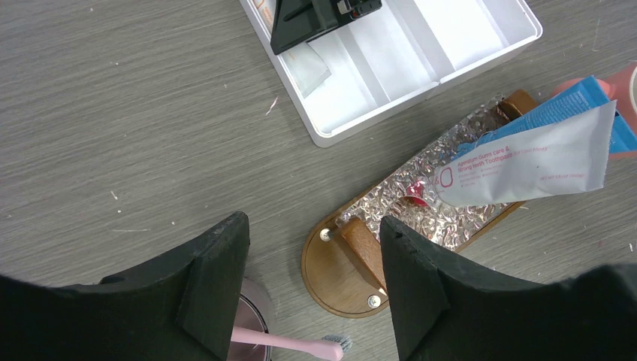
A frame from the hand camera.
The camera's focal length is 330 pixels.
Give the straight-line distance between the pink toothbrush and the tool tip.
around 8.8 cm

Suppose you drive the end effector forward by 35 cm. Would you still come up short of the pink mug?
nope

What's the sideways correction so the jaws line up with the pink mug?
right 26.1 cm

